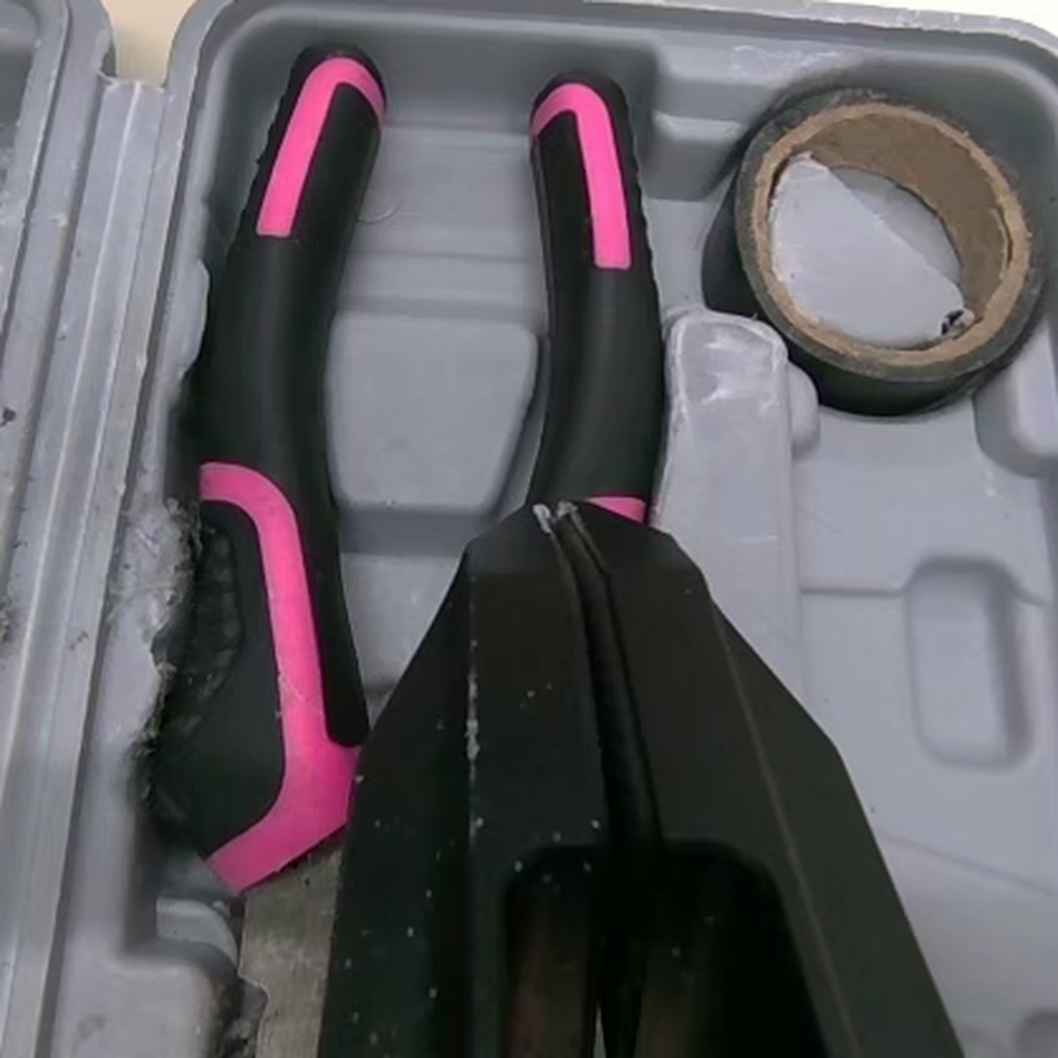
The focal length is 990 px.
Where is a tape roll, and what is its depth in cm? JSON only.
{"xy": [892, 137], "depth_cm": 12.7}
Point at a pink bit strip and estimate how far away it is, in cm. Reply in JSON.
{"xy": [314, 799], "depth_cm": 9.5}
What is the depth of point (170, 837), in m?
0.101
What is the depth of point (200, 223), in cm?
11.8
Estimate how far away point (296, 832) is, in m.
0.094
